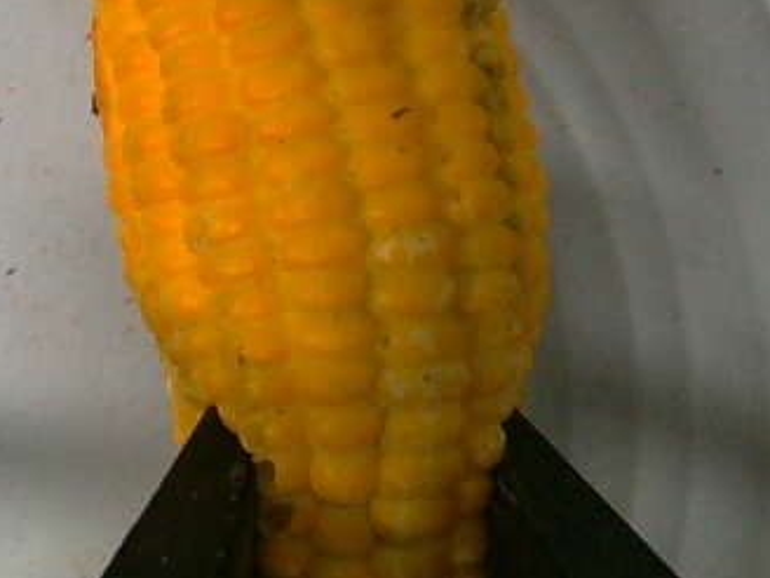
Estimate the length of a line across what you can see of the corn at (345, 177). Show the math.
Physical size ≈ 4.1 cm
Opposite edges: (112, 203), (534, 156)
Apparent size = sqrt((534 - 112)^2 + (203 - 156)^2) = 425 px
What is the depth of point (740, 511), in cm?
11.7
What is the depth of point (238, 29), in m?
0.084
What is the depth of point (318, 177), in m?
0.081
